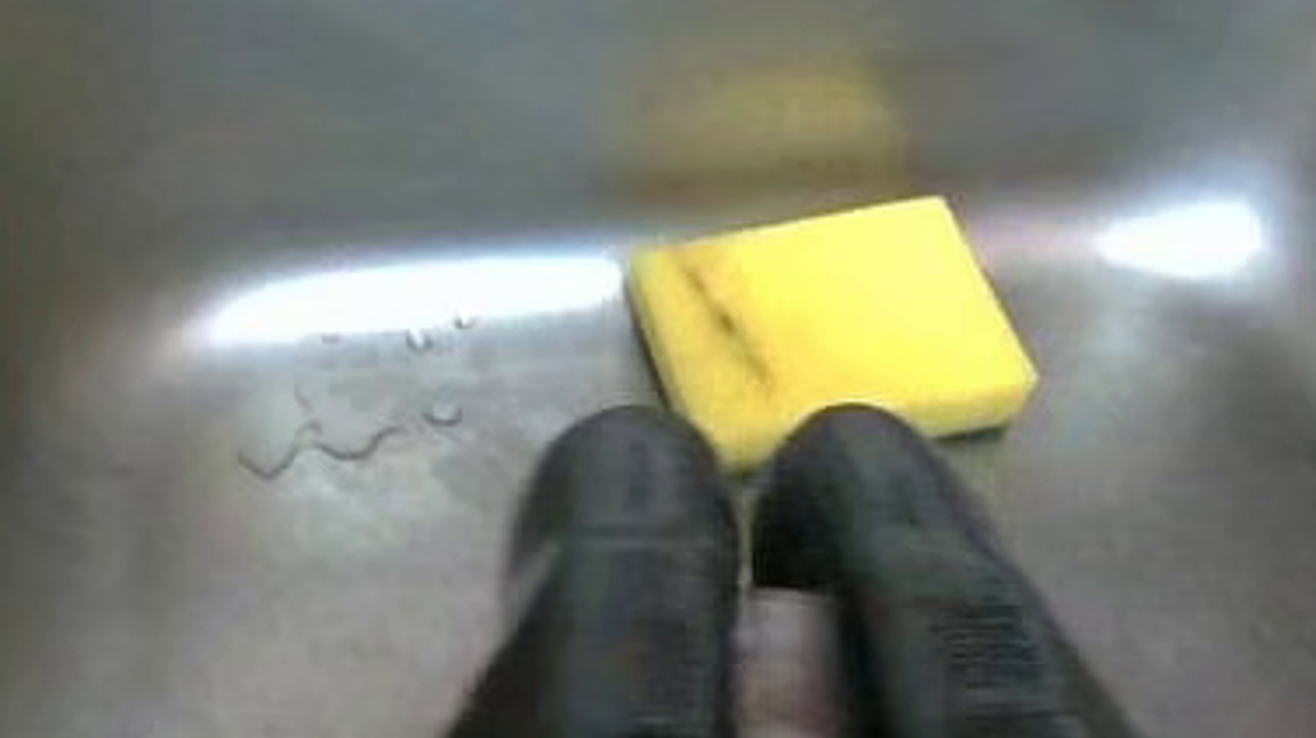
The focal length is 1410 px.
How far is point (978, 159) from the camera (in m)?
0.40
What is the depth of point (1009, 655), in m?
0.07
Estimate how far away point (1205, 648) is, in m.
0.34
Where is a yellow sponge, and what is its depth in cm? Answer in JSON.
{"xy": [782, 323], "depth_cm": 36.9}
